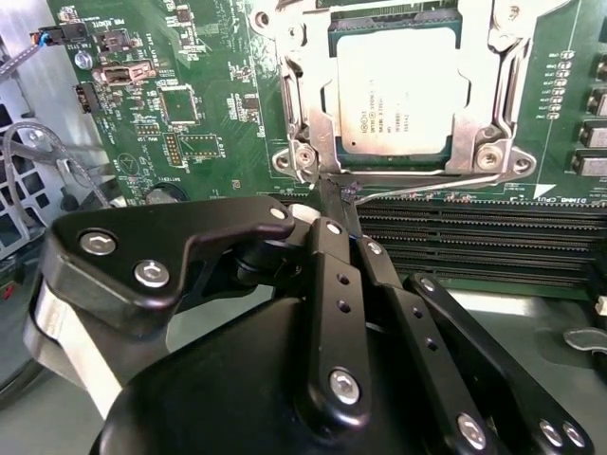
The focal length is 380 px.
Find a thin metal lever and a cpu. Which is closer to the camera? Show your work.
Thin metal lever: at (428, 190), depth: about 15.1 cm
Cpu: at (403, 90), depth: about 12.9 cm
Comparison: 12.9 < 15.1
Closer: cpu
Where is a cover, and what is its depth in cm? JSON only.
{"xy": [305, 95], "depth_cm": 14.0}
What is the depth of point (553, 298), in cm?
16.9
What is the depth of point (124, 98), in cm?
17.1
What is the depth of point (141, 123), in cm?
17.6
